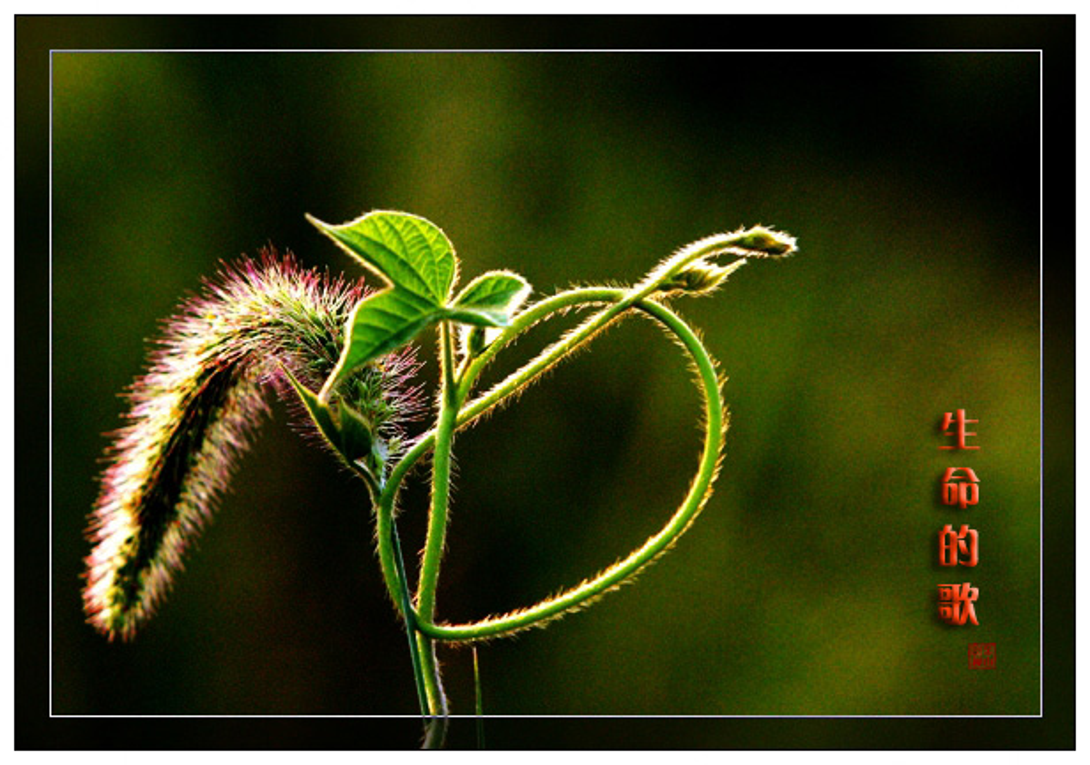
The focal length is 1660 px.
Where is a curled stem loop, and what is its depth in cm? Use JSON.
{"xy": [510, 388], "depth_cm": 19.4}
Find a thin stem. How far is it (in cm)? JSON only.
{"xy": [437, 521], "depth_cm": 18.7}
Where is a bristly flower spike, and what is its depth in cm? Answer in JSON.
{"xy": [218, 418], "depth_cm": 20.3}
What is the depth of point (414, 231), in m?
0.178
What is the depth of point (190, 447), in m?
0.204
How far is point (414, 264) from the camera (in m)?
0.178
